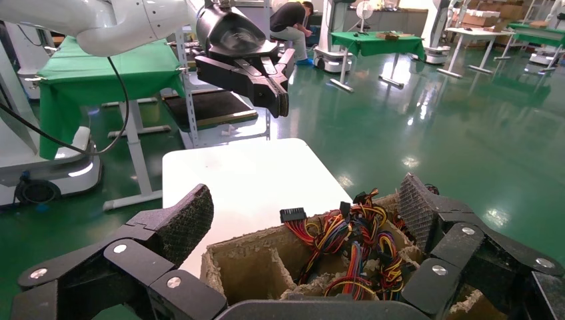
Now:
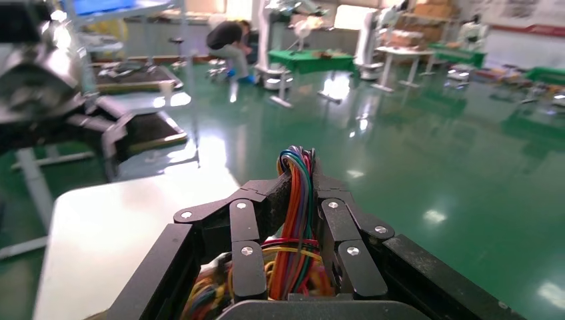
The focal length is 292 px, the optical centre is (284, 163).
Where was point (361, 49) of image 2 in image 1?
[428, 30]
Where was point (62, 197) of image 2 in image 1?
[165, 157]
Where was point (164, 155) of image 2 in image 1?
[236, 128]
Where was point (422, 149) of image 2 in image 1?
[493, 139]
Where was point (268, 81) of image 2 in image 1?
[329, 63]
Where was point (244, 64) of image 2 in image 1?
[304, 46]
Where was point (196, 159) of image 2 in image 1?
[266, 134]
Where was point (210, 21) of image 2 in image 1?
[272, 3]
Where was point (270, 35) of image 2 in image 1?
[333, 16]
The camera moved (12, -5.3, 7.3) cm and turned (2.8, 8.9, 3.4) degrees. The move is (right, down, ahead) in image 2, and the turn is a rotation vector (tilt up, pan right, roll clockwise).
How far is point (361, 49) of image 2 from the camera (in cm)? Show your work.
Match in image 1: (428, 30)
Lens distortion: small
With the camera's turn undone = (428, 30) rotated by (-2.8, -8.9, -3.4) degrees = (366, 48)
Parallax in x = 366 − 361 = 5 px, too small to triangulate
Depth ≈ 522.7 cm
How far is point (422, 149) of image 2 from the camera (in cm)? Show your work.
Match in image 1: (493, 139)
Lens distortion: small
With the camera's turn undone = (493, 139) rotated by (-2.8, -8.9, -3.4) degrees = (429, 145)
Parallax in x = 429 − 422 = 7 px, too small to triangulate
Depth ≈ 291.1 cm
